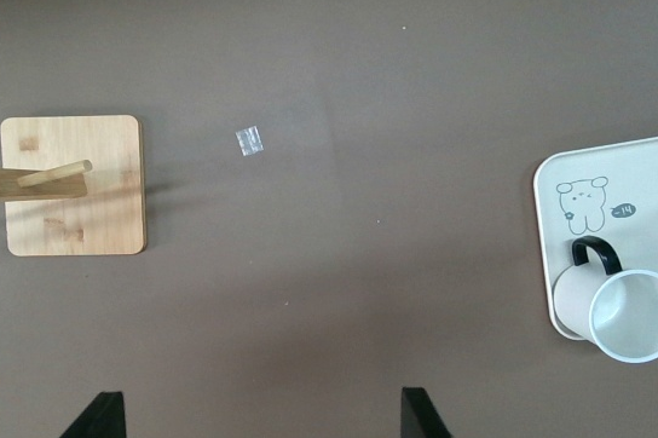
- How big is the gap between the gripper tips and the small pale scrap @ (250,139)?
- 0.404 m.
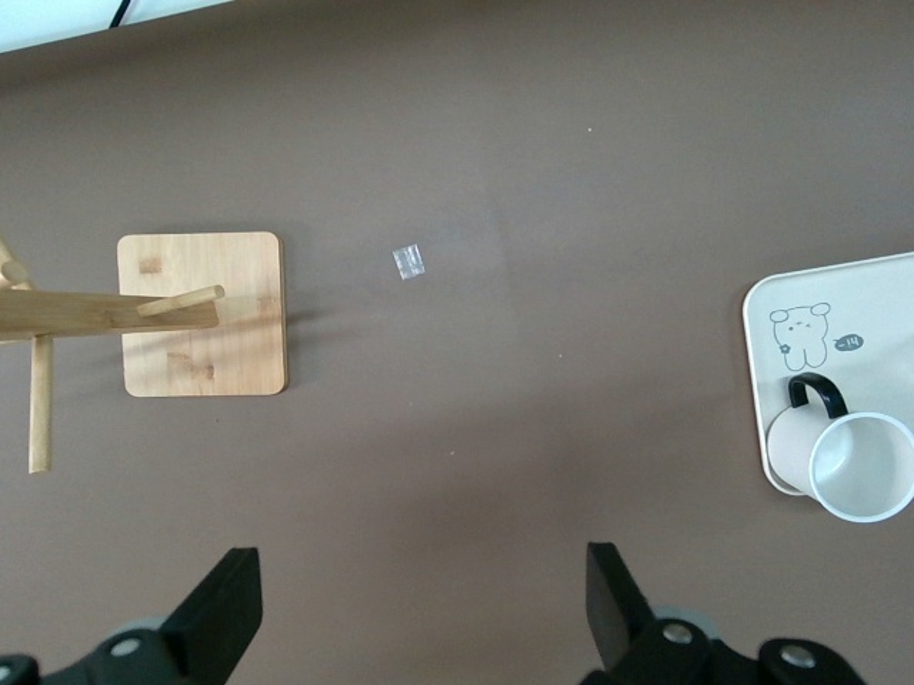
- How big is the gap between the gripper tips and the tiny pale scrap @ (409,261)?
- 0.404 m.
